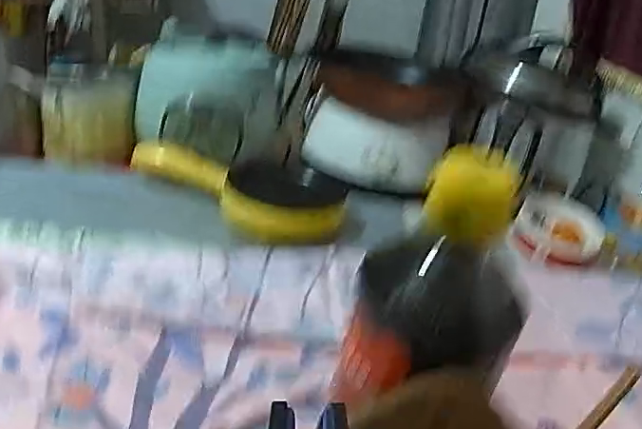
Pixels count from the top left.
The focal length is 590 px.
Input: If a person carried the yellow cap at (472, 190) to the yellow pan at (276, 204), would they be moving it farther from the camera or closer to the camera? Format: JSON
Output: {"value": "farther"}
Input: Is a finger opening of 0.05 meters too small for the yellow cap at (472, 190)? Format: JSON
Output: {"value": false}
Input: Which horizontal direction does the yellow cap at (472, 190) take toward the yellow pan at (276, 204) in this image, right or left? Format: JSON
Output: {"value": "left"}
